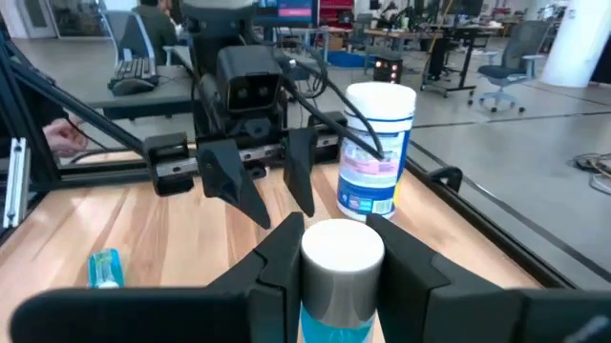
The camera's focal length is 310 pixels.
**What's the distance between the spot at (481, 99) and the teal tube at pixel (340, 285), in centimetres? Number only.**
532

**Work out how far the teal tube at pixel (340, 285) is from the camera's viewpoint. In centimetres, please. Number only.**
8

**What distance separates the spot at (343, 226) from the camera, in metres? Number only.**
0.09

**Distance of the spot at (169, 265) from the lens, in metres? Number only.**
0.43

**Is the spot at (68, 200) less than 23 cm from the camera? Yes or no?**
no

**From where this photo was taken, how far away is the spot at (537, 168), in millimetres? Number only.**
2750

